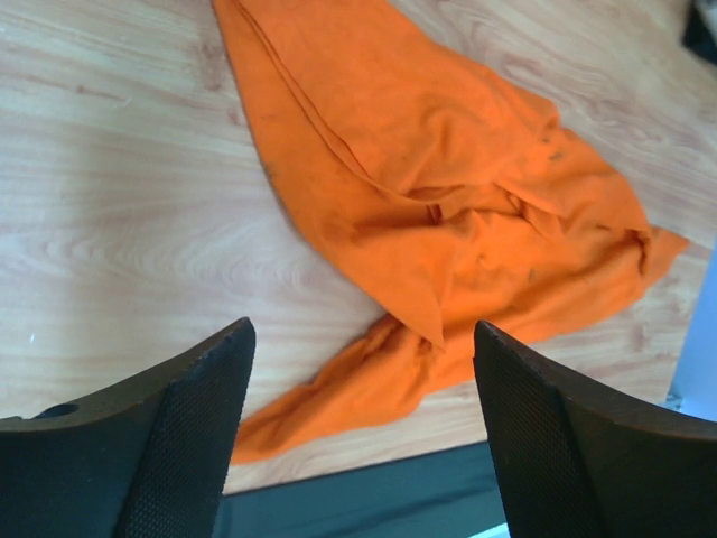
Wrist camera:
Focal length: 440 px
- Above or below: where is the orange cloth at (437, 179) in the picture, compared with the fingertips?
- Above.
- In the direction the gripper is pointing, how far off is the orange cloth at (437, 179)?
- Approximately 0.18 metres.
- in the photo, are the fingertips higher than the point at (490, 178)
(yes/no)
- No.
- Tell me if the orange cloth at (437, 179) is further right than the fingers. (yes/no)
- Yes.
